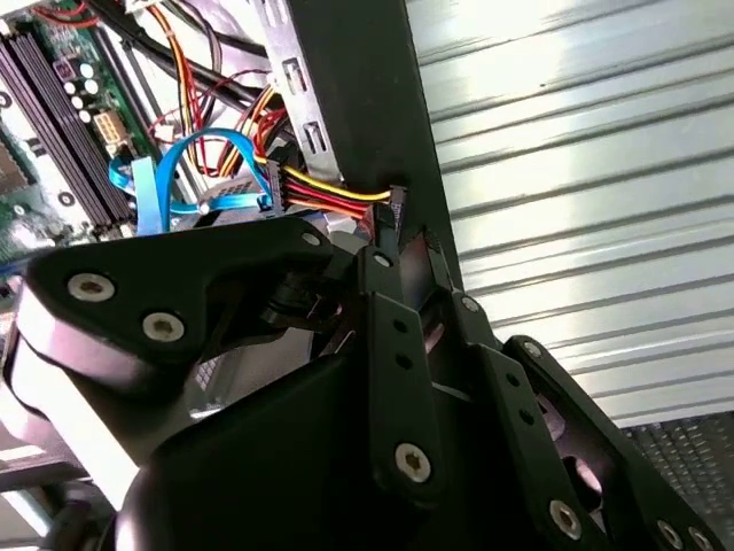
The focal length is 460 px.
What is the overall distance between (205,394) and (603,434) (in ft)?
0.784

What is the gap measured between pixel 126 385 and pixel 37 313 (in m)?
0.016

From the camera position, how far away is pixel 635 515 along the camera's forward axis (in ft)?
0.265

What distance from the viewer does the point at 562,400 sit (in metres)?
0.107

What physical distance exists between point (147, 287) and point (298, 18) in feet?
0.360

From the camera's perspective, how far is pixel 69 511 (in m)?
0.545

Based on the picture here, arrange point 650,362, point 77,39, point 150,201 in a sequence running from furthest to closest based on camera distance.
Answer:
point 650,362 → point 77,39 → point 150,201

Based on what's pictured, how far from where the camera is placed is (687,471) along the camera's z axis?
0.630 metres

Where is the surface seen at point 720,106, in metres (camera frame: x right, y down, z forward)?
(0.254, -0.120, 0.321)

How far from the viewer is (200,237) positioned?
9.3cm

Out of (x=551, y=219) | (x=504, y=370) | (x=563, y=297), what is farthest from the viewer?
(x=563, y=297)

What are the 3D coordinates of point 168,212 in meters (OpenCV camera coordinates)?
(-0.066, -0.020, 0.152)

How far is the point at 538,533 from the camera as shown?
0.206 ft

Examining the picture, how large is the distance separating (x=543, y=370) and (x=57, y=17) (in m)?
0.324

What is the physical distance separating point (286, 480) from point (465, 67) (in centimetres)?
30.9

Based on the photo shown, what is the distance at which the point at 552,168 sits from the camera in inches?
13.70

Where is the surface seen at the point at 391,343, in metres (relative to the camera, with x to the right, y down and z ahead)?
(0.005, 0.014, 0.087)

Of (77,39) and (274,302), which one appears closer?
(274,302)

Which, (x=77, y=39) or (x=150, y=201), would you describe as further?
(x=77, y=39)

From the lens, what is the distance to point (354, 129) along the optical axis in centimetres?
16.2

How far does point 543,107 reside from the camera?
32.4 centimetres

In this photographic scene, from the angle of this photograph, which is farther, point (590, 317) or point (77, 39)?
point (590, 317)

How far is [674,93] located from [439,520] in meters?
0.364
